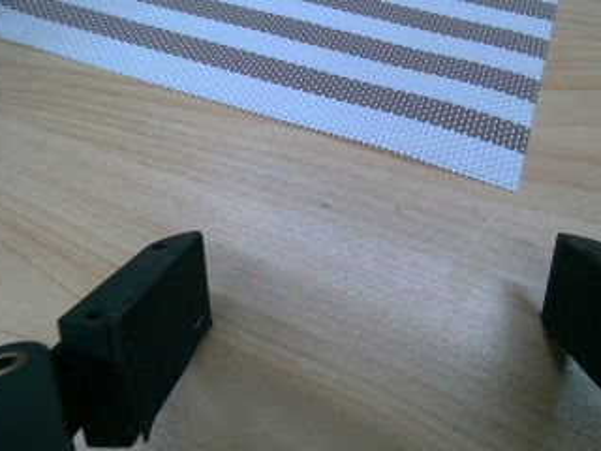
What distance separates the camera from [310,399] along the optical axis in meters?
0.096

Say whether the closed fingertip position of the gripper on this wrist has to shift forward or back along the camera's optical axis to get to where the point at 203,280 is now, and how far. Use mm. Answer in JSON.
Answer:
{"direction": "back", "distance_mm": 22}

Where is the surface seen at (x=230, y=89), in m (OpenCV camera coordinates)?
(-0.024, -0.047, 0.144)

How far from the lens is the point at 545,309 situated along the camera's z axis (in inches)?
3.77

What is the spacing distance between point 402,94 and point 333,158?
35 millimetres

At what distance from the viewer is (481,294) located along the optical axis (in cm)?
10.3

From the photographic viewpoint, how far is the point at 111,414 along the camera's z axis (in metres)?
0.064

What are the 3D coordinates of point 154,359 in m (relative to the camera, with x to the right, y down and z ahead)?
(-0.024, 0.023, 0.071)

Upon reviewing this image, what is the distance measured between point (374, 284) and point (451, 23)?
109mm

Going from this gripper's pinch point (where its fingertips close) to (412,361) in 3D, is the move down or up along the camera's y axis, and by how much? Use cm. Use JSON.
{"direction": "down", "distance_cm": 2.7}

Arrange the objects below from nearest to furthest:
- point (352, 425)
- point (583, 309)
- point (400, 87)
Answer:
point (583, 309), point (352, 425), point (400, 87)

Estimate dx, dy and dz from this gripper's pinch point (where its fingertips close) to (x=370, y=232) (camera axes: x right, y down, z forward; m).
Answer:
(0.000, -0.005, 0.003)

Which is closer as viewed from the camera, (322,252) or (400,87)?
(322,252)

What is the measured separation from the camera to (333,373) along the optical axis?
98 millimetres

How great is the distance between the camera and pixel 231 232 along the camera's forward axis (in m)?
0.119

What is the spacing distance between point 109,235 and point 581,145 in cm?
14.6

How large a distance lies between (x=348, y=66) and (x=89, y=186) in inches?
3.69

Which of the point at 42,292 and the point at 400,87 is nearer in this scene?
the point at 42,292

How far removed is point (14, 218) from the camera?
128 millimetres

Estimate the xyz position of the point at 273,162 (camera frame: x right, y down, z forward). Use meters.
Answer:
(-0.008, -0.020, 0.128)

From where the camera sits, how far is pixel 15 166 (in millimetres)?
137

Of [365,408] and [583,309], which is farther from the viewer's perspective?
[365,408]

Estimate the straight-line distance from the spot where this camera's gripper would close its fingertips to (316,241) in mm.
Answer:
15

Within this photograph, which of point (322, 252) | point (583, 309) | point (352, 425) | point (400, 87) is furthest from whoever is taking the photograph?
point (400, 87)

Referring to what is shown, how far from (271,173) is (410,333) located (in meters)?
0.062

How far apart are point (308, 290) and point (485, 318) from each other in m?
0.046

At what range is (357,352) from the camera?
100 mm
